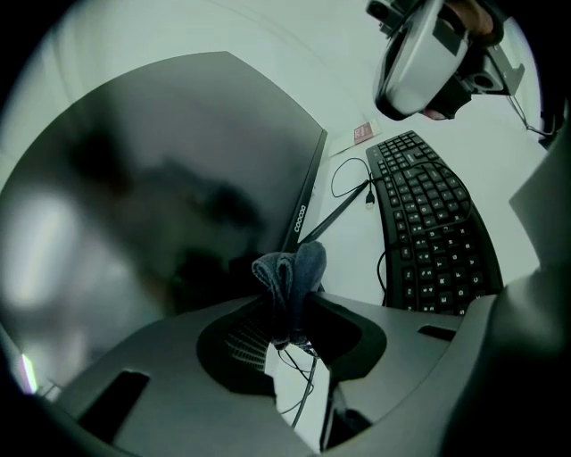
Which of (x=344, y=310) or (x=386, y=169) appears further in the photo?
(x=386, y=169)

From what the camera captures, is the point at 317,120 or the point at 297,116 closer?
the point at 297,116

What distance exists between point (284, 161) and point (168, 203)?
0.548 ft

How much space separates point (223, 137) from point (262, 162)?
6.2 centimetres

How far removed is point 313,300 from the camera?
0.265 ft

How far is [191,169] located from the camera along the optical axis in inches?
4.60

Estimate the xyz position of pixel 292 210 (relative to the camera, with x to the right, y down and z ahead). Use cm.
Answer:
(0.8, -2.5, 19.0)

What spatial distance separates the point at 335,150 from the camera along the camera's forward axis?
1.475ft

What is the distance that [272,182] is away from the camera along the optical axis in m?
0.179

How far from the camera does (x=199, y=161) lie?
0.402 ft

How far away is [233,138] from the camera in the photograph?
0.498 ft

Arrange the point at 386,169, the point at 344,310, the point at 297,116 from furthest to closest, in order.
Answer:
the point at 297,116 → the point at 386,169 → the point at 344,310

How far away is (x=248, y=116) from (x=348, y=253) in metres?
0.278

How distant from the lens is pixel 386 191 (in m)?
0.198

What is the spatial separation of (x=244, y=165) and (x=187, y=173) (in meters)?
0.069

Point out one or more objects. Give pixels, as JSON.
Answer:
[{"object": "small bunched blue cloth", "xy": [293, 272]}]

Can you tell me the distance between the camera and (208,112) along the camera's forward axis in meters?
0.133

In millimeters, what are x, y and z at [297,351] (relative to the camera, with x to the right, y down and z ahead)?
(18, 204, 175)
